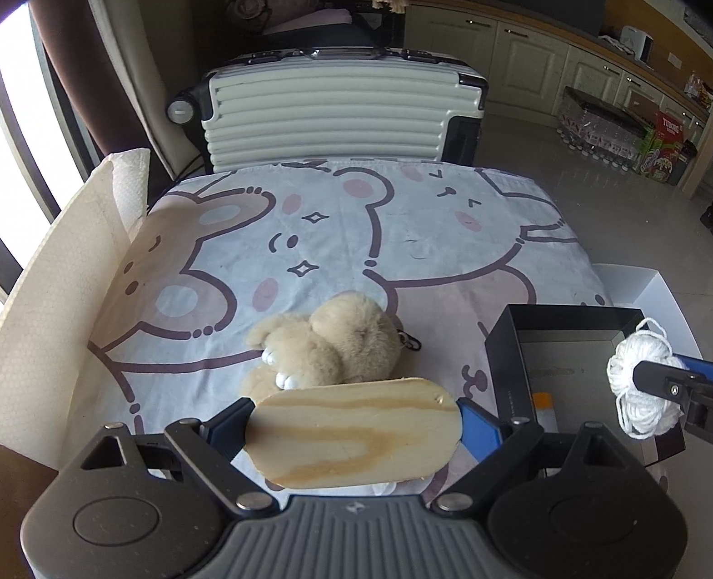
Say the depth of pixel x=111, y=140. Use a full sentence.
The distance from the camera to pixel x=111, y=140 is 42.5 centimetres.
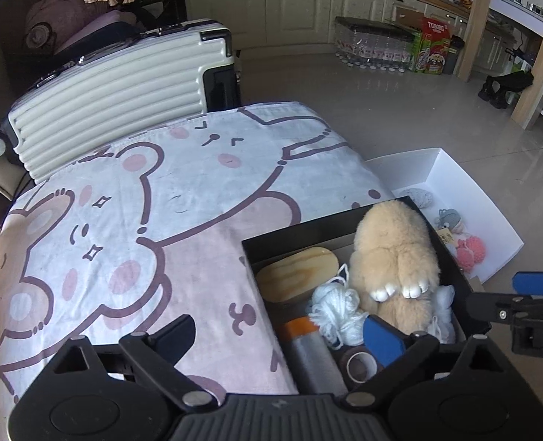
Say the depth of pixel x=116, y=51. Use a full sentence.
The distance from the camera to pixel x=116, y=51 is 38.3 centimetres.
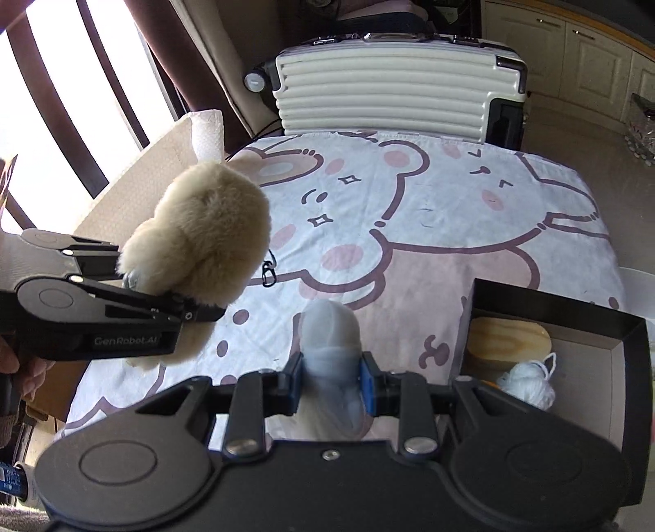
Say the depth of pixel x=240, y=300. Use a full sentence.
The distance from the camera to pixel x=240, y=300 is 35.9 centimetres.
